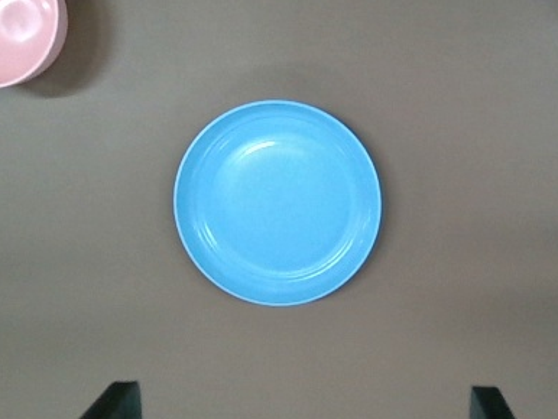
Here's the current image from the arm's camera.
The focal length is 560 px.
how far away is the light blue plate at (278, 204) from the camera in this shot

Around 556 mm

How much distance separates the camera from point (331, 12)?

Around 527 mm

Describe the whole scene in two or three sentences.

A smooth grey-brown surface is seen from above, with a round blue plate near the centre and a pink dish partly cut off at the top left. Two dark gripper tips poke in at the bottom edge, one on the left and one on the right. Soft shadows fall beside the dishes, and the rest of the surface is bare.

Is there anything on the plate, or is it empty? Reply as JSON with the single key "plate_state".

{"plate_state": "empty"}

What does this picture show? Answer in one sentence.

It is a view looking down at some dishware on a plain grey-brown surface, with a round blue plate in the middle and part of a pink dish in the top left corner.

